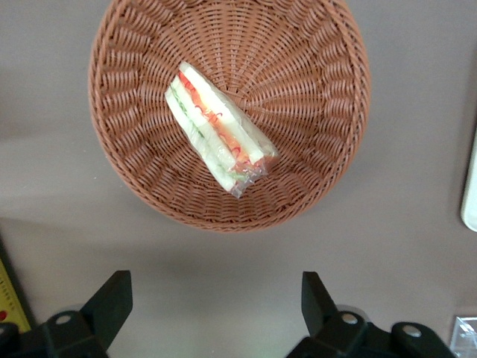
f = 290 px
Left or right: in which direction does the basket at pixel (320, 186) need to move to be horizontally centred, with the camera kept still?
Left.
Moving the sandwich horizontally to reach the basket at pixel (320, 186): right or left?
Right.
